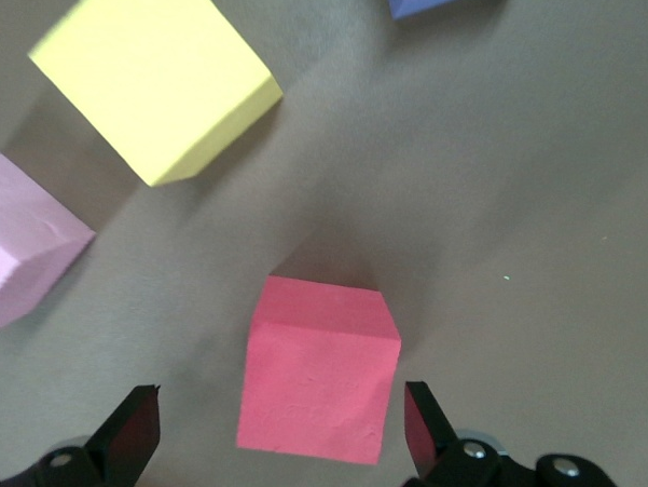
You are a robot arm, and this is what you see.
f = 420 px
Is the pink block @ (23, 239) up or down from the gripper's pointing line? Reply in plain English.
Move the gripper up.
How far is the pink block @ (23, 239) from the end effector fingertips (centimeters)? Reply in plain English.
I estimate 12.8 centimeters.
